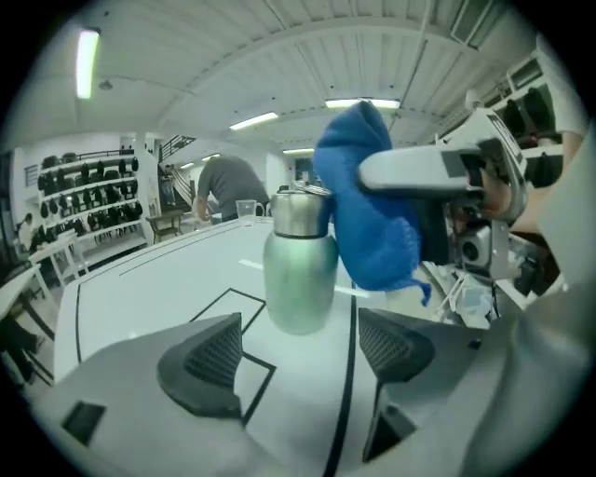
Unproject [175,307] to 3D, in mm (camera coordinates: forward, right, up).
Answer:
(133, -158, -86)

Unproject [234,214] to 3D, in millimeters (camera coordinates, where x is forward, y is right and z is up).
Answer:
(1148, -570, 223)

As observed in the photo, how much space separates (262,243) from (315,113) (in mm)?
3414

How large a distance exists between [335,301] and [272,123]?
12.831 feet

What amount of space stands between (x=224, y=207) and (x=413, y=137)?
189.39 inches

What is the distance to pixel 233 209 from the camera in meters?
1.13

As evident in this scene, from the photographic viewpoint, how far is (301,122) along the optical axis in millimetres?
2923

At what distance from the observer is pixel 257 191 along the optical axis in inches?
47.11

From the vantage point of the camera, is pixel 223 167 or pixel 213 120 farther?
pixel 213 120

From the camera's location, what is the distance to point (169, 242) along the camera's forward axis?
1.092ft

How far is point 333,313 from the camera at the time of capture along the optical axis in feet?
0.49

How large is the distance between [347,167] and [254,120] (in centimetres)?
322.9

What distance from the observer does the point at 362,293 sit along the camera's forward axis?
0.18 m

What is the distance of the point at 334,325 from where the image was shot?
0.433 feet

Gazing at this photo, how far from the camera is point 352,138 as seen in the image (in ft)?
0.34

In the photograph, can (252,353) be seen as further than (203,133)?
No

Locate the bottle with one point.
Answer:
(299,271)

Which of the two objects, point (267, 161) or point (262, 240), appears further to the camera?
point (267, 161)
